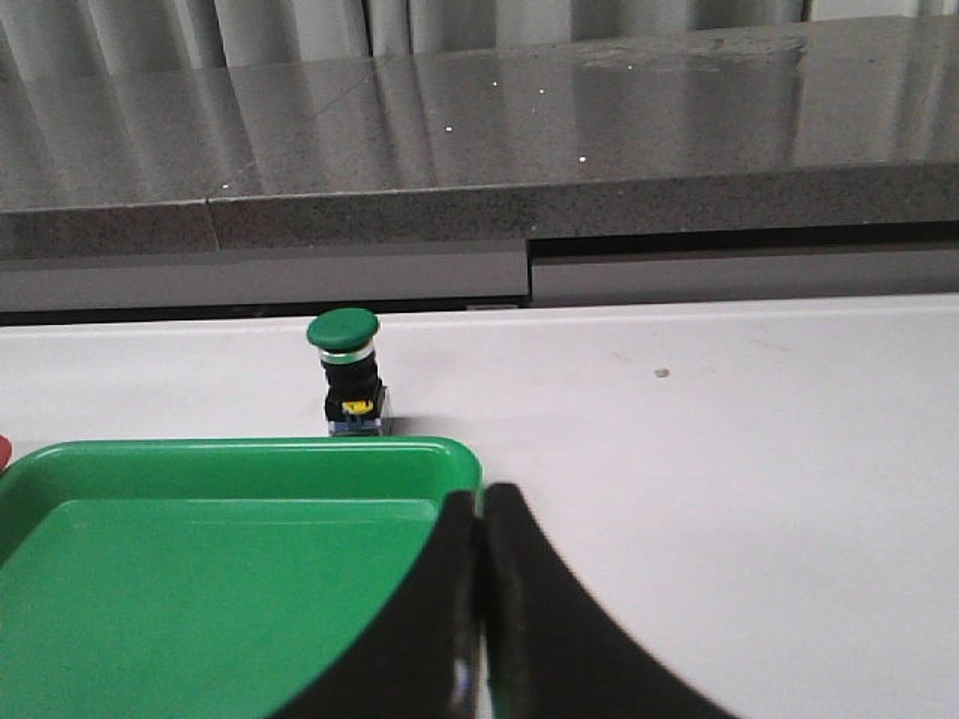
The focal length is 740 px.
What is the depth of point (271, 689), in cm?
29.1
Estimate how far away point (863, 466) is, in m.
0.38
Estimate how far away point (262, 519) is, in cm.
38.0
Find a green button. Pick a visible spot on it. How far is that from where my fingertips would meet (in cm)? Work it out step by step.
Where the fingertips would meet: at (493, 544), depth ≈ 11.7 cm
Green button: at (340, 330), depth ≈ 38.6 cm
Ahead = object depth − fingertip depth = 38.6 − 11.7 = 26.9 cm
Right of the fingertips ≈ -7.3 cm
Down from the fingertips ≈ -3.8 cm
Straight-line distance = √(ahead² + right² + down²) = √(26.9² + (-7.3)² + (-3.8)²) = 28.1 cm
